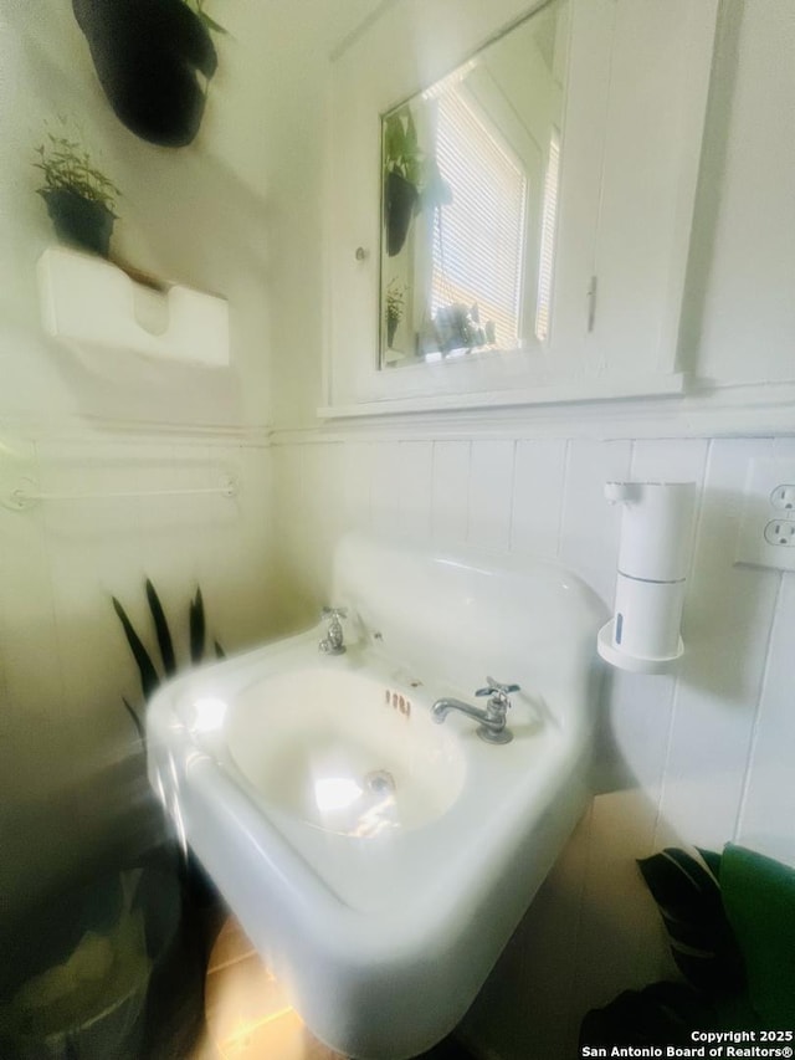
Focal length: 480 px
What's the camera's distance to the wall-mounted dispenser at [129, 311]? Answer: approximately 69.5 cm
